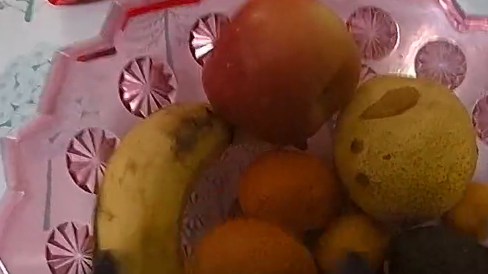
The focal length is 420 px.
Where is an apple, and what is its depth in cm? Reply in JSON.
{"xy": [282, 66], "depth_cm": 16.2}
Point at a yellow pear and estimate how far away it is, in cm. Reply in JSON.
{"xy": [405, 148], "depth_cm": 15.5}
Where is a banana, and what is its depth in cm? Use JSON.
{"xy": [152, 237], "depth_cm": 14.5}
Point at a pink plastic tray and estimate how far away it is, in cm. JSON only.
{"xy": [22, 168], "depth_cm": 15.2}
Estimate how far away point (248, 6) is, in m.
0.166
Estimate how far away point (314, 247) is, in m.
0.180
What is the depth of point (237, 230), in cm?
15.5
